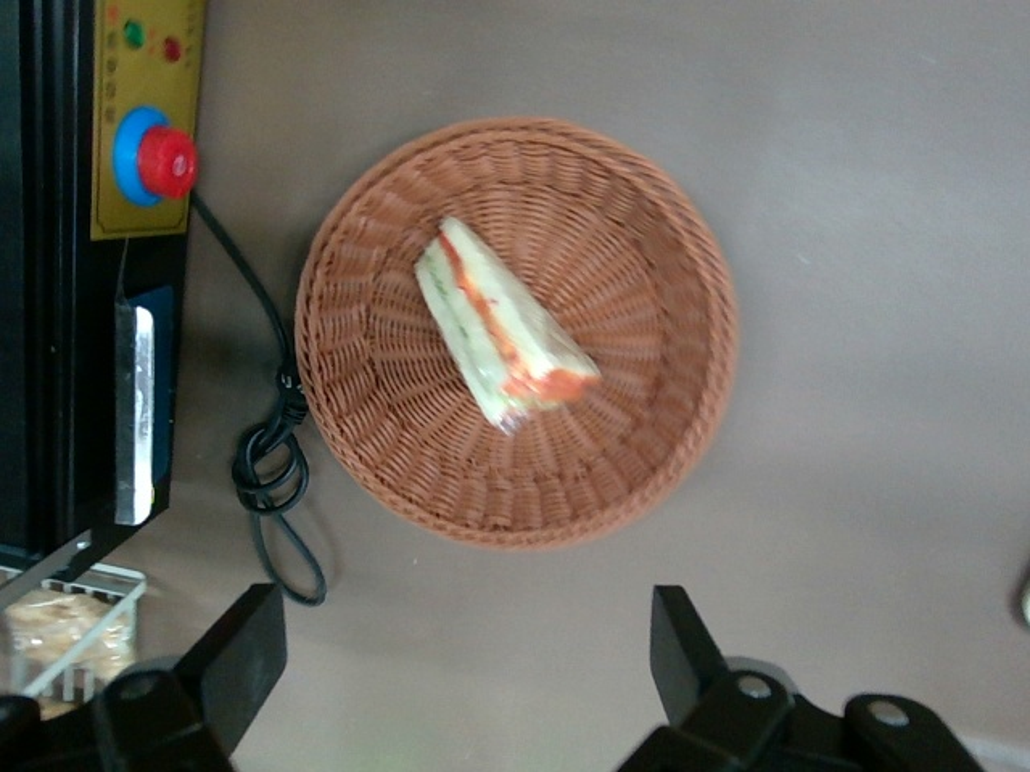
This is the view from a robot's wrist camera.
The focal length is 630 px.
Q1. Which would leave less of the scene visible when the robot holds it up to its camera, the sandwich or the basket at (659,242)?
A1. the basket

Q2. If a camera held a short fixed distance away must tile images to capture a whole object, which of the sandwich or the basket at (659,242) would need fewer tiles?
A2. the sandwich

